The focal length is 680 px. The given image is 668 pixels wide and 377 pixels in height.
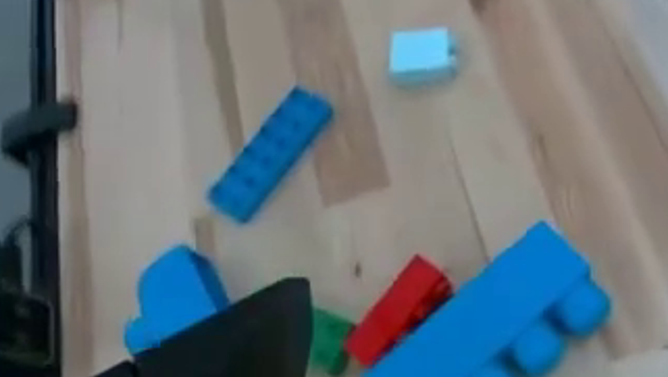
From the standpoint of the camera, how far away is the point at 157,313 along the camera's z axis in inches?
16.21

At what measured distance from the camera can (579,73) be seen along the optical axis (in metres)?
0.415

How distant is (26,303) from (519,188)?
1.003 ft

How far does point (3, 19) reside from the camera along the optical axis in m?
0.637

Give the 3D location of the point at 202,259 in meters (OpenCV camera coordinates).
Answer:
(-0.077, 0.044, 0.437)

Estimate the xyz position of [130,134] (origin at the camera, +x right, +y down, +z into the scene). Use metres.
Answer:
(-0.142, -0.039, 0.521)

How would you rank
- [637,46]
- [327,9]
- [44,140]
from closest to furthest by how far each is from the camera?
[637,46]
[327,9]
[44,140]

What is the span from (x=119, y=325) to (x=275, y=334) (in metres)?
0.388

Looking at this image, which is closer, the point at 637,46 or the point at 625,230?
the point at 625,230

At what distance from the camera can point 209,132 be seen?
1.632 feet

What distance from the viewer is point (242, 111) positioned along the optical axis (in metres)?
0.496

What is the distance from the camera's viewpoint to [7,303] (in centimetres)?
43.4

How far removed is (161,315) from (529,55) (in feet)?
0.911

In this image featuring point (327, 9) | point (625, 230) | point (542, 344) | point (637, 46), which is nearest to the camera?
point (542, 344)

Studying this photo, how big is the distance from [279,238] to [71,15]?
29.4 centimetres

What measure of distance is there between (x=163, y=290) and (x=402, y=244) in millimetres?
141

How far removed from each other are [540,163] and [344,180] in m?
0.125

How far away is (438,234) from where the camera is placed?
403 millimetres

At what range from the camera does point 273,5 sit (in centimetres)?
53.0

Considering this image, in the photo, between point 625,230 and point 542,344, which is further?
point 625,230

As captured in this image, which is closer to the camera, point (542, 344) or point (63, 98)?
point (542, 344)

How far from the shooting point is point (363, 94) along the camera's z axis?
467mm

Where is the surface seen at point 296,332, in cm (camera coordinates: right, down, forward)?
(-0.5, 2.1, 10.1)
